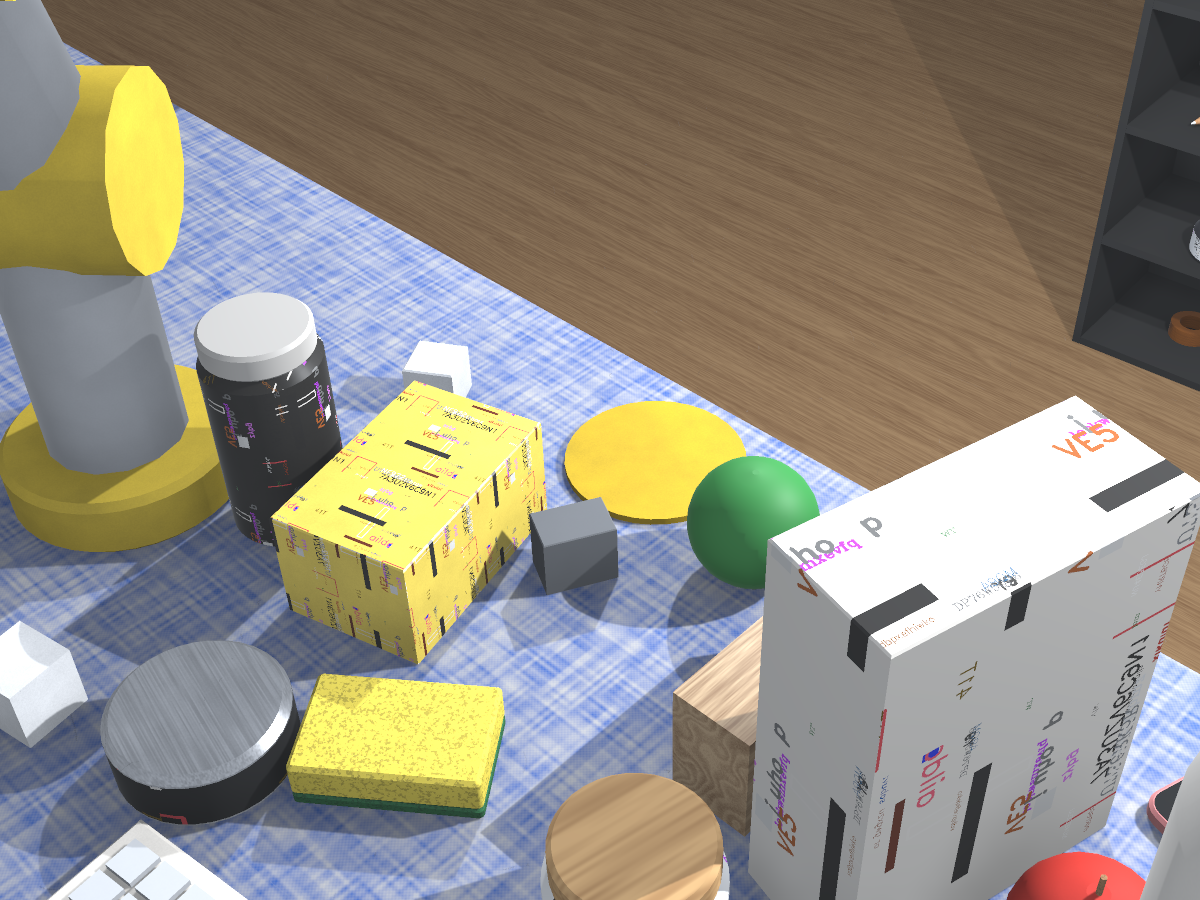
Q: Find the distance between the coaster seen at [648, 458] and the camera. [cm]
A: ~83.7 cm
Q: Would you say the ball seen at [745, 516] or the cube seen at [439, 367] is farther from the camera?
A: the cube
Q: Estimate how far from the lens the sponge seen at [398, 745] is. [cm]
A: ~66.1 cm
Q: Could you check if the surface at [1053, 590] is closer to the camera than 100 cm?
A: yes
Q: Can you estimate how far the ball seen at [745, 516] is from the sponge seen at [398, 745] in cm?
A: ~19.6 cm
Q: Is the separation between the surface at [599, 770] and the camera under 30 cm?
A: no
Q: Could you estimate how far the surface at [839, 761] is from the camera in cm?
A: ~52.2 cm
